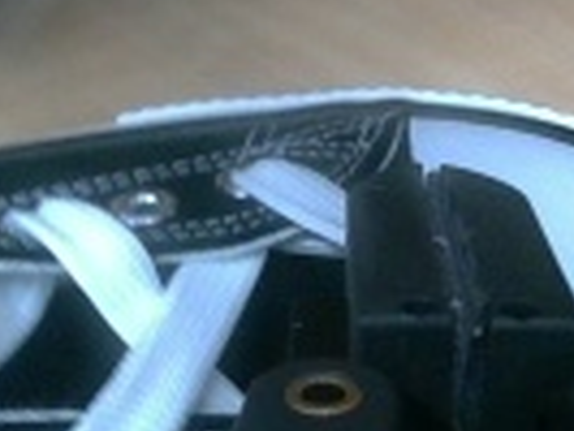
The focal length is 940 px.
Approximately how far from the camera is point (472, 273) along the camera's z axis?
88 mm

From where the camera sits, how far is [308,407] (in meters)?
0.074

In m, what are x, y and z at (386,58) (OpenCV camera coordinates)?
(0.021, -0.033, 0.196)

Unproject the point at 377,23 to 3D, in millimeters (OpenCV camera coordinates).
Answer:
(20, -41, 201)

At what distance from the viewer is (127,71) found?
0.194 metres

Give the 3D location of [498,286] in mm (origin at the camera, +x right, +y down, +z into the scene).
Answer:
(19, 6, 85)

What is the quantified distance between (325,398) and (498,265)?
23 mm

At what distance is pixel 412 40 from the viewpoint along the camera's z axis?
19.9 centimetres

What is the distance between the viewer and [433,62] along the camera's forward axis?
19.6 centimetres

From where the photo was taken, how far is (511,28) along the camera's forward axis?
0.658 feet

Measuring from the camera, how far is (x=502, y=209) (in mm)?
104

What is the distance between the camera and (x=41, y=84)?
193 mm

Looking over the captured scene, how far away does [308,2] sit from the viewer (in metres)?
0.202
